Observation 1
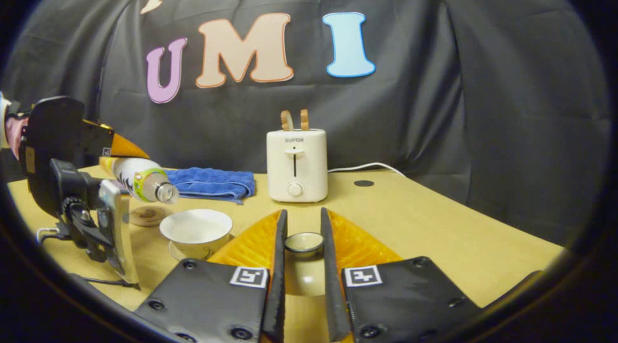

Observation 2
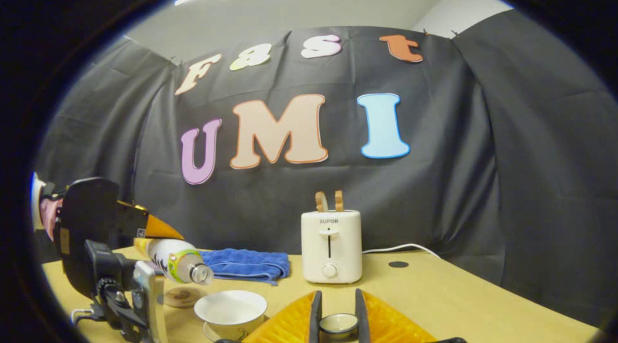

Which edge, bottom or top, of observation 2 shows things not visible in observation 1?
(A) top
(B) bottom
(A) top
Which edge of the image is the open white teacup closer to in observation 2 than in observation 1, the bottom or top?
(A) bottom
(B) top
(A) bottom
